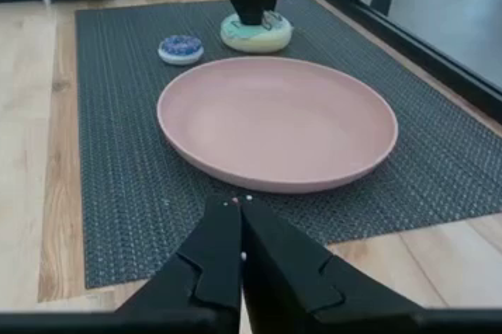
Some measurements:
**Please find the distance between the pink plate at [274, 124] and the gripper's fingertips. I need it in inches.**
11.8 inches

